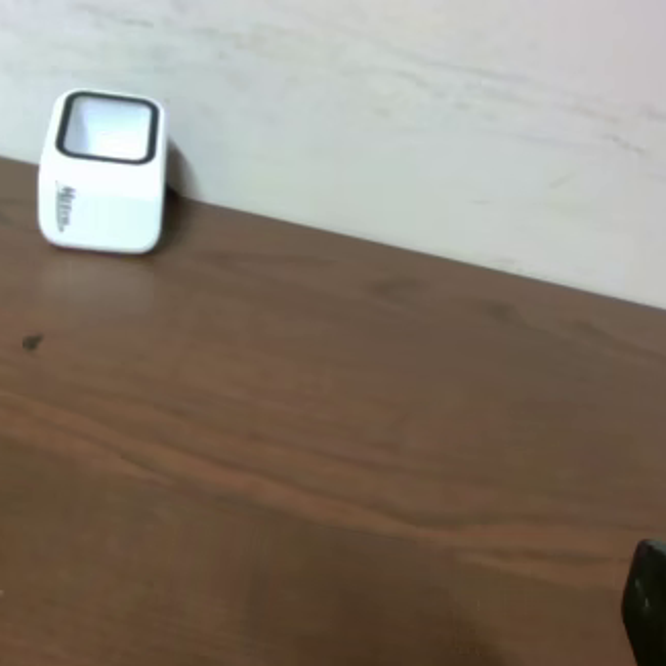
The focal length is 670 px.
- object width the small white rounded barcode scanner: 9 cm.
